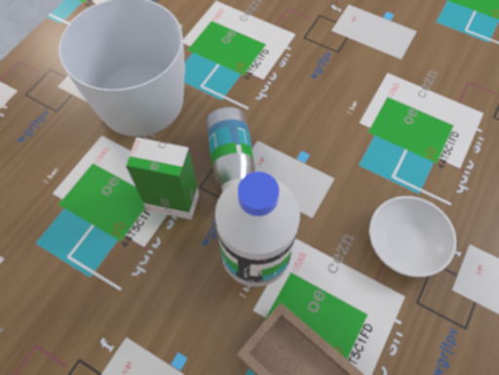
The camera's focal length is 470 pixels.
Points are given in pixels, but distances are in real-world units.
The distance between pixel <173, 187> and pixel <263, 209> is 114 mm.
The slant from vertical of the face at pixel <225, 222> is 37 degrees.
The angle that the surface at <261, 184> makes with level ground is 0 degrees.
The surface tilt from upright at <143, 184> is 0 degrees.
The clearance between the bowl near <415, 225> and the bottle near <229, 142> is 116 mm.
